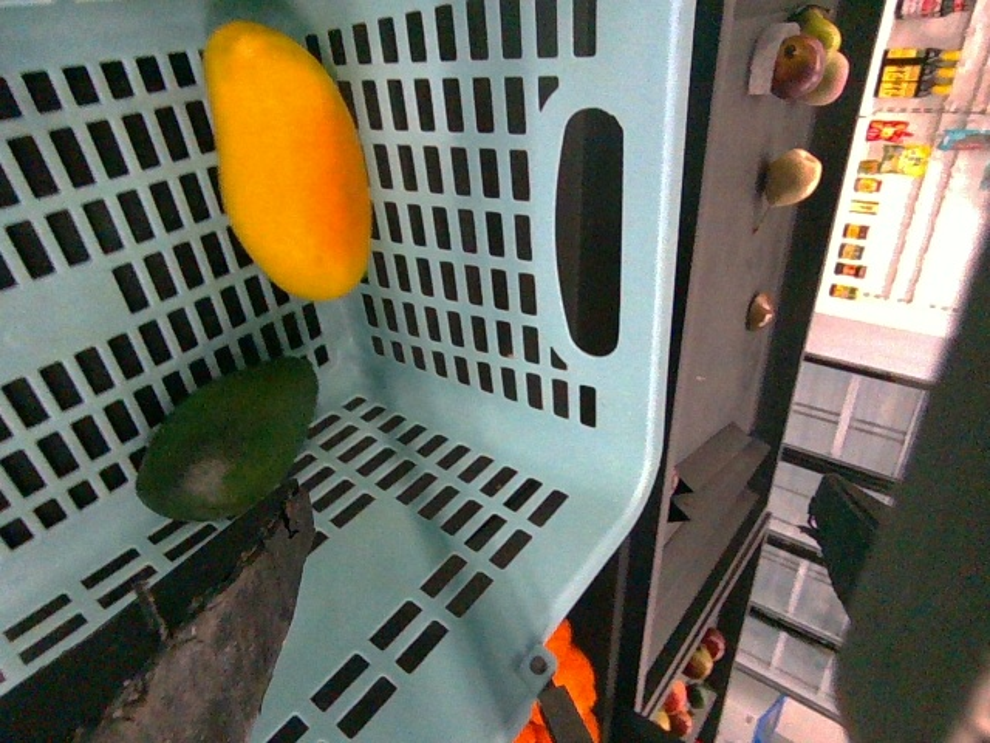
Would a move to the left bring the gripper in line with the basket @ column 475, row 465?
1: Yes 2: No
1

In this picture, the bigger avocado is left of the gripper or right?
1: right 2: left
2

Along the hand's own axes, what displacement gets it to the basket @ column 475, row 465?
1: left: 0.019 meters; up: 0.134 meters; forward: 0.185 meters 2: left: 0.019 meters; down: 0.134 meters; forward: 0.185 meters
2

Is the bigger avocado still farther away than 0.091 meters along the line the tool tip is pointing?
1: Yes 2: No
1

